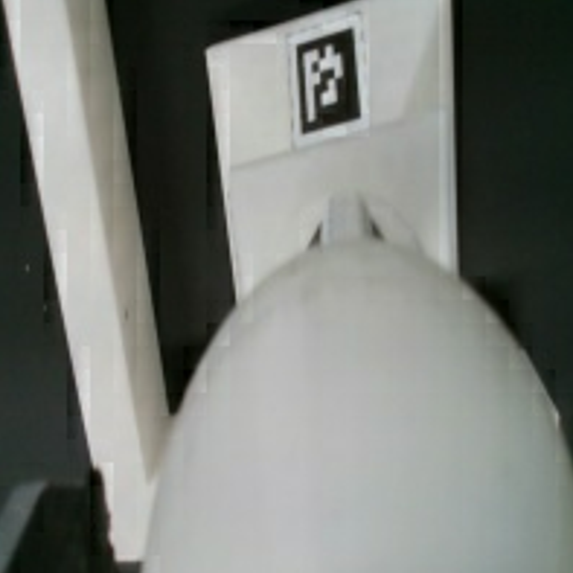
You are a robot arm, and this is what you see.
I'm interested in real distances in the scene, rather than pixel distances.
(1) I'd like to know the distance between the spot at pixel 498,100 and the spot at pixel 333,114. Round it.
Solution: 6cm
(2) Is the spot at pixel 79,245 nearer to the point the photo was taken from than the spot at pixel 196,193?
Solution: Yes
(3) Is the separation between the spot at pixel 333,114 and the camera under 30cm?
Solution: Yes
